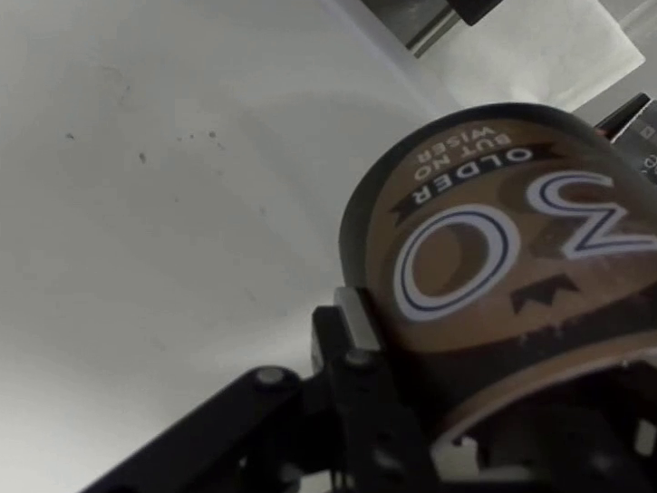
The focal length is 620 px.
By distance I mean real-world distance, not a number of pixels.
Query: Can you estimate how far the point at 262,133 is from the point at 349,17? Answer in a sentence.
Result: From the point at 349,17 to the point at 262,133 it is 0.063 meters.
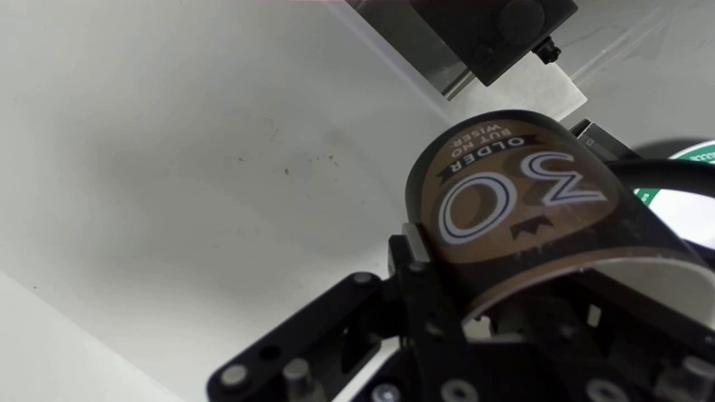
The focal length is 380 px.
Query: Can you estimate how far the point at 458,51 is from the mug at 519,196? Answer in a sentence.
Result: From the mug at 519,196 to the point at 458,51 it is 0.180 meters.
